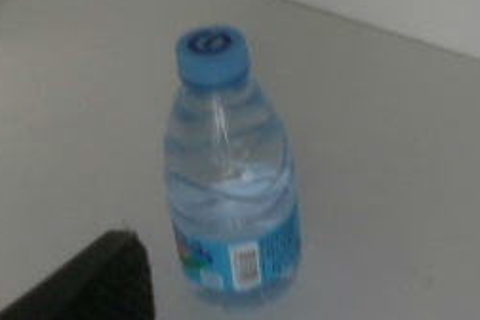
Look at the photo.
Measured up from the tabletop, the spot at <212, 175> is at 11.1cm.
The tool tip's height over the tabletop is 29.1cm.
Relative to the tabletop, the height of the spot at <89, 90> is 0.0cm.
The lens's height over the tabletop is 38.6cm.
